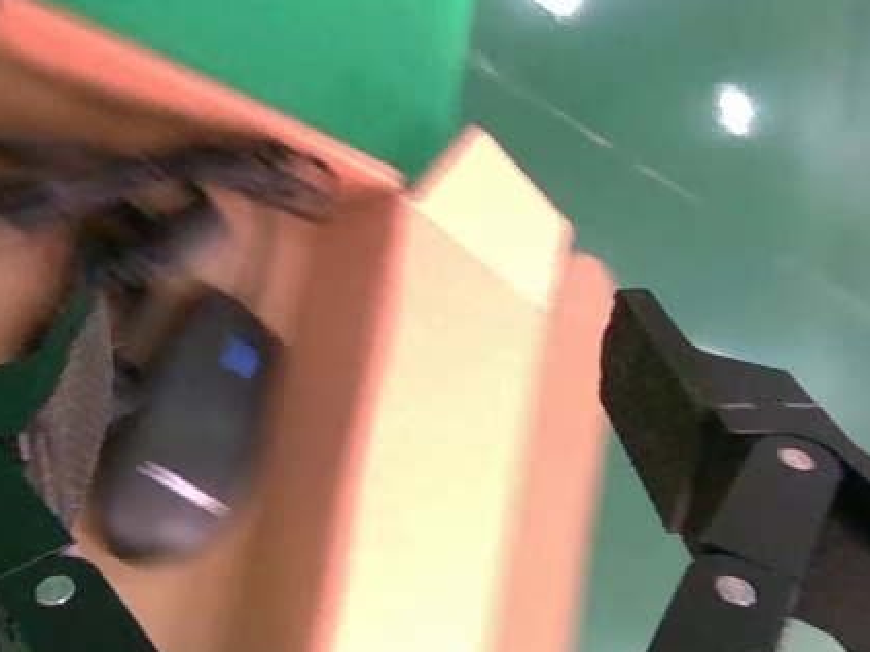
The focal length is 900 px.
Tip to tip, the mouse measures about 0.11 m.
The distance between the camera and the mouse comes out to 0.35 m.
